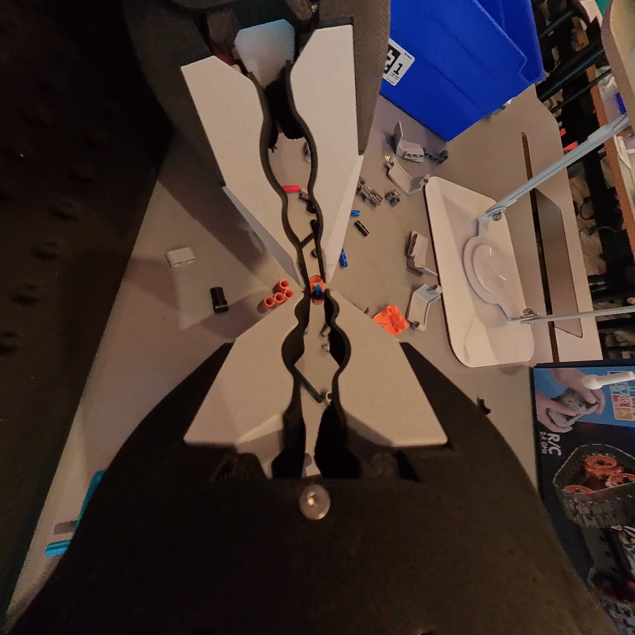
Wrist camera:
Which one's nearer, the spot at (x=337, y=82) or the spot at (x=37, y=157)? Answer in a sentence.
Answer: Between the spot at (x=337, y=82) and the spot at (x=37, y=157), the one closer to the camera is the spot at (x=337, y=82).
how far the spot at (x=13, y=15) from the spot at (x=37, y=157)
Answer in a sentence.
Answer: The straight-line distance between the spot at (x=13, y=15) and the spot at (x=37, y=157) is 7.9 centimeters.
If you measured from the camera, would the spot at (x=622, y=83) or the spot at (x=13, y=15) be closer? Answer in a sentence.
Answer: In this photo, of the spot at (x=622, y=83) and the spot at (x=13, y=15), the one closer to the camera is the spot at (x=13, y=15).
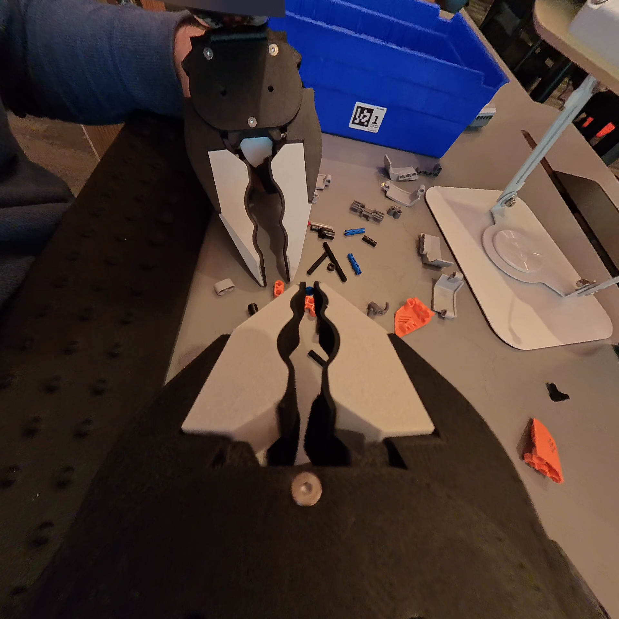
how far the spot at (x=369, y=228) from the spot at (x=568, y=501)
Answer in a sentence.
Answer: The straight-line distance between the spot at (x=369, y=228) and the spot at (x=568, y=501) is 28.2 centimeters.
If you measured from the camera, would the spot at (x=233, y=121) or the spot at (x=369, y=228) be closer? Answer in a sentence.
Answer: In this photo, of the spot at (x=233, y=121) and the spot at (x=369, y=228), the one closer to the camera is the spot at (x=233, y=121).
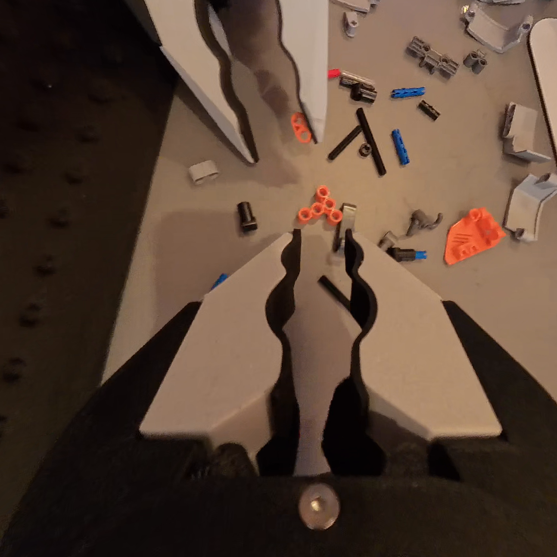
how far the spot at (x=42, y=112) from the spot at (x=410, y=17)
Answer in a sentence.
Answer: The straight-line distance between the spot at (x=42, y=112) and the spot at (x=410, y=17) is 24.5 centimeters.
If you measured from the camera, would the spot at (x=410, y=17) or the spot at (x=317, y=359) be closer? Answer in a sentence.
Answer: In this photo, of the spot at (x=410, y=17) and the spot at (x=317, y=359), the one closer to the camera is the spot at (x=317, y=359).
